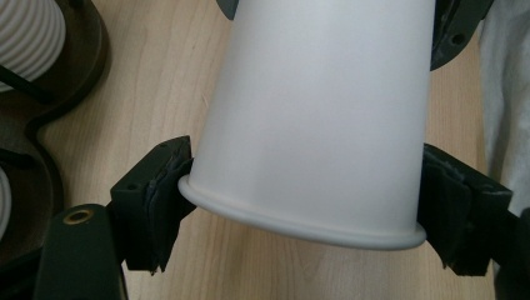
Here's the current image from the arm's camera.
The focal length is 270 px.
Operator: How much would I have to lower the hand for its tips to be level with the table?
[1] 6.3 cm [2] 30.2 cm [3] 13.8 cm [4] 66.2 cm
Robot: 1
